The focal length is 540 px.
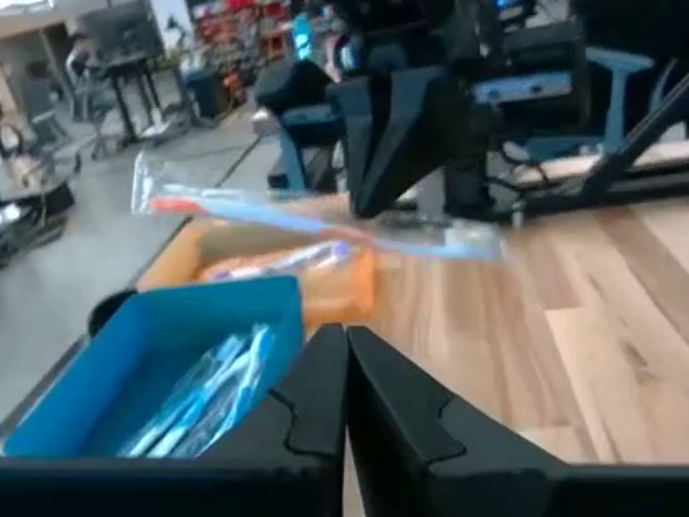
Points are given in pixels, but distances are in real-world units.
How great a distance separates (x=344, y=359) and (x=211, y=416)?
38.6 centimetres

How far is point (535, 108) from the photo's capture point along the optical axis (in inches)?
11.24

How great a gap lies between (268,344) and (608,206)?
0.441 m

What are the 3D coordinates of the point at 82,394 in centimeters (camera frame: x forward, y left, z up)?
(44.5, 22.7, -11.8)

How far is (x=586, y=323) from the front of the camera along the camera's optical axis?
0.478m

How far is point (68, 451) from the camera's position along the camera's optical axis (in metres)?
0.420

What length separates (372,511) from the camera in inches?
3.28

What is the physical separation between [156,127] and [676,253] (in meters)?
5.782

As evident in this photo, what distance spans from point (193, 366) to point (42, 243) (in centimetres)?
383.6

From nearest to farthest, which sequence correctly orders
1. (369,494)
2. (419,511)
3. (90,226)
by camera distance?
(419,511)
(369,494)
(90,226)

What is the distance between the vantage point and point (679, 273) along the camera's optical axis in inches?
20.34

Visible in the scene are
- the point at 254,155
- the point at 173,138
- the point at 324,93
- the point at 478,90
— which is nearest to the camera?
the point at 478,90

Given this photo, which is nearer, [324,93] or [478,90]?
[478,90]

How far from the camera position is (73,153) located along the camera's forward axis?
5166mm

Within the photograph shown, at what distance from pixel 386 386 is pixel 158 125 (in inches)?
240.08

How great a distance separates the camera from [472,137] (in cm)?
29.4

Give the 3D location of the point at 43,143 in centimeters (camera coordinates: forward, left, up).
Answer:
(491.9, 288.4, 110.2)

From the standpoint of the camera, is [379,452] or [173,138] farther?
[173,138]

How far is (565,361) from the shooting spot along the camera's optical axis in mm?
440

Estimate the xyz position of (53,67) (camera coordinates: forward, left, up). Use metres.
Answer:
(4.886, 2.764, 1.820)

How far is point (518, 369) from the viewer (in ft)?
1.442

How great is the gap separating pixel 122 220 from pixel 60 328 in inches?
58.37

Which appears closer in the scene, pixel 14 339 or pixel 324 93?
pixel 324 93
